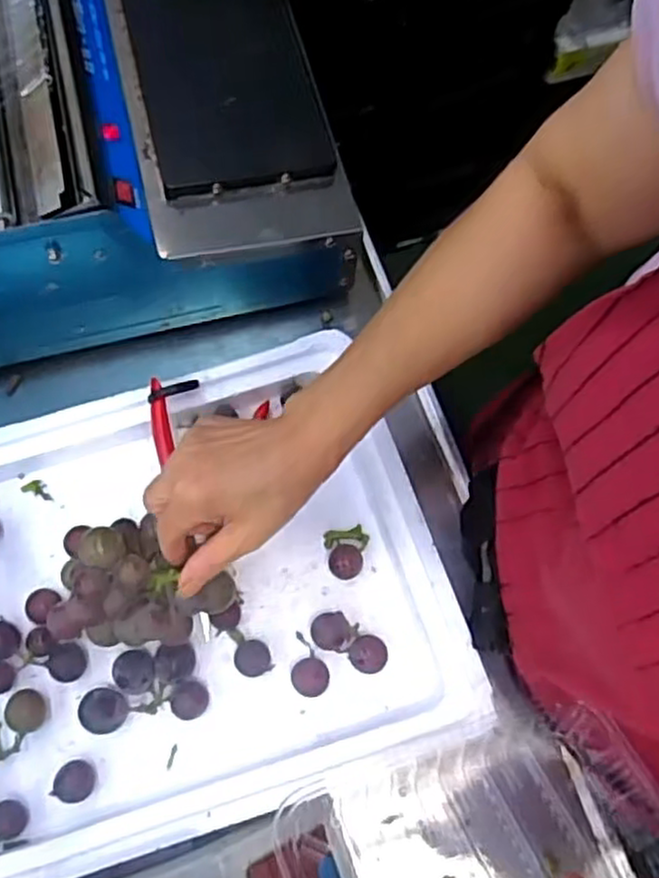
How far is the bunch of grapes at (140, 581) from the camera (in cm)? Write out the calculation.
Edge pixels: (47, 607), (238, 607)
Real size ≈ 12.5 cm
Apparent size = 238 - 47 = 191 px
Focal length ≈ 730 px
Depth = focal length · real size / apparent size = 730 · 12.5 / 191 = 47.8 cm
